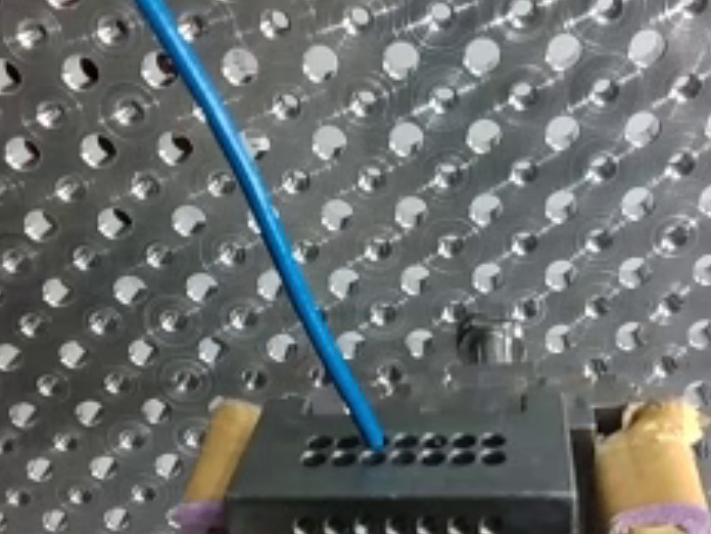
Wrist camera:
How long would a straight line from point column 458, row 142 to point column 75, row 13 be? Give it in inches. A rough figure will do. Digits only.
4
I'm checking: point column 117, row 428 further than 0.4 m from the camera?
No.
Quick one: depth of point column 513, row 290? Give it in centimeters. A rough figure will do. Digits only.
24
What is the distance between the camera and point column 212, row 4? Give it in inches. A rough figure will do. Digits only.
9
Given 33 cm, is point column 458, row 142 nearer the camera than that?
Yes.
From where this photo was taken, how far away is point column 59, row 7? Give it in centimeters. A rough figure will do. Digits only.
22
